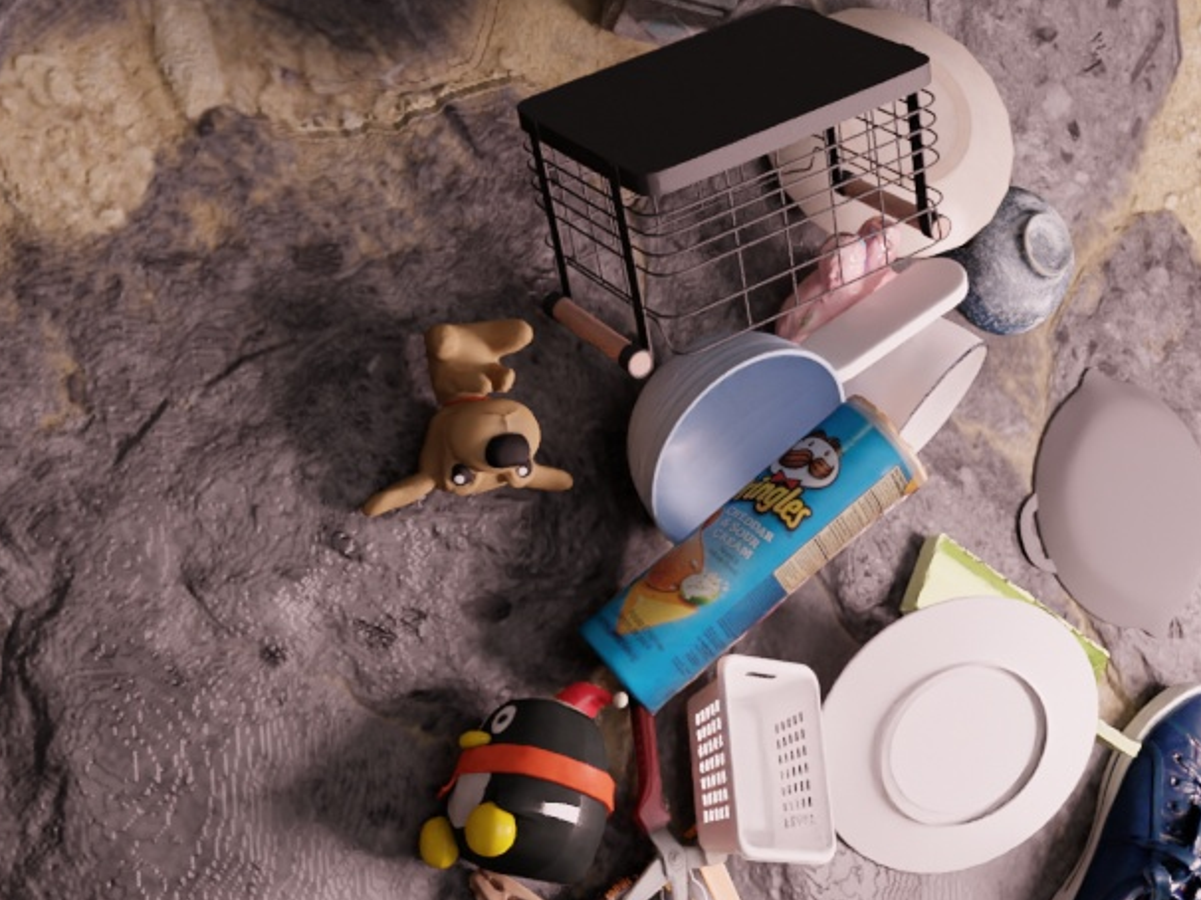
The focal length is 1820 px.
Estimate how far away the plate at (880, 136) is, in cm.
127.2
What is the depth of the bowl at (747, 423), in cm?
115.2
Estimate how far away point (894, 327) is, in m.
1.192
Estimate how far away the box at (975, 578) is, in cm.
130.7
